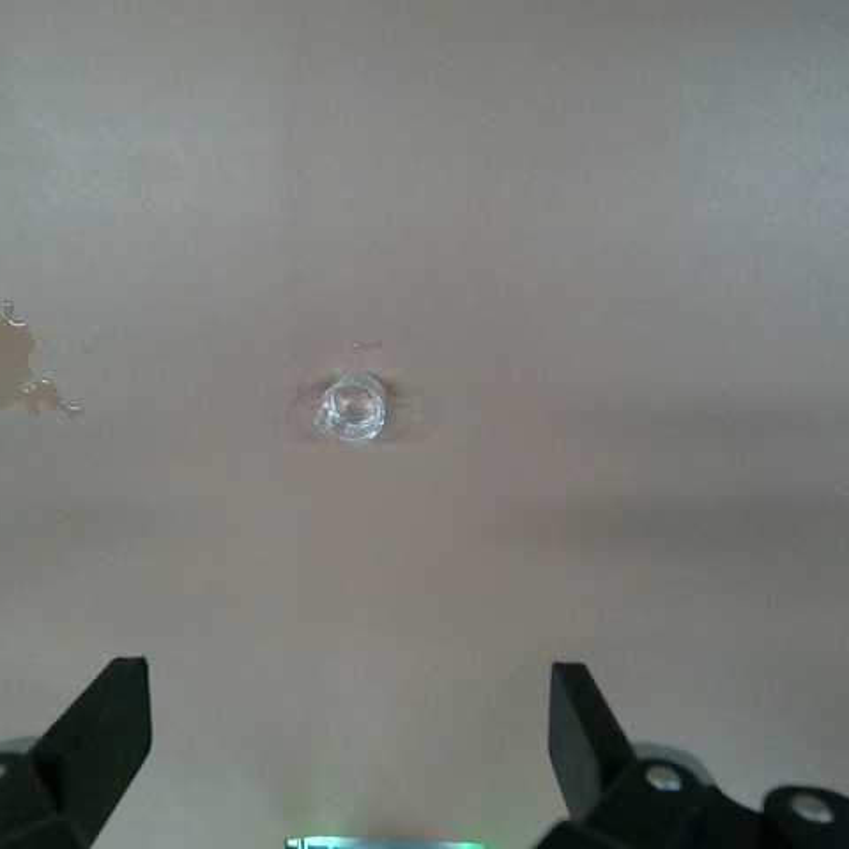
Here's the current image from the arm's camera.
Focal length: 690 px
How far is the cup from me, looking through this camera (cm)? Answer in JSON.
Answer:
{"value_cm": 56.1}
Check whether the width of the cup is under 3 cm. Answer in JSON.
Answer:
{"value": false}
